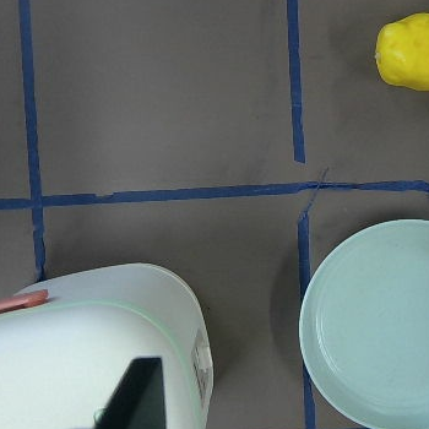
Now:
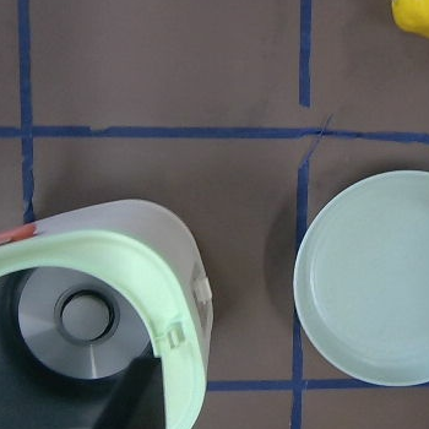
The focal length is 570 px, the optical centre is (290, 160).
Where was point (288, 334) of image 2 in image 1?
[298, 385]
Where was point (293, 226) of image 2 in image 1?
[296, 278]
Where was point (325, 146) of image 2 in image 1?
[322, 199]
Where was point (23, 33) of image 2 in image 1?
[30, 110]
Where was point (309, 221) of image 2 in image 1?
[311, 273]
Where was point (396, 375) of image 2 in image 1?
[408, 425]
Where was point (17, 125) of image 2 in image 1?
[27, 196]
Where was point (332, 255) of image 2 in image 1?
[336, 306]
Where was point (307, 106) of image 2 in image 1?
[302, 161]
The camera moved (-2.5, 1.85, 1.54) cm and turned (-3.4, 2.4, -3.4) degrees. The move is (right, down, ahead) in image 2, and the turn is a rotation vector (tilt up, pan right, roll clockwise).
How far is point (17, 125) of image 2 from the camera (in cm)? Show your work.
In image 1: (27, 196)
Lens distortion: small
Corrected for the turn = (27, 196) rotated by (3.4, -2.4, 3.4) degrees = (-3, 146)
Disparity in y = 146 − 125 = 21 px
Pixels from centre = 146 − 160 = -14 px
Depth = (focal length × move down − pixels from centre × move ahead) / disparity = (570 × 1.85 − (-14) × 1.54) / 21 = (1054.5 − (-21.56)) / 21 = 1076.06 / 21 = 51.2 cm
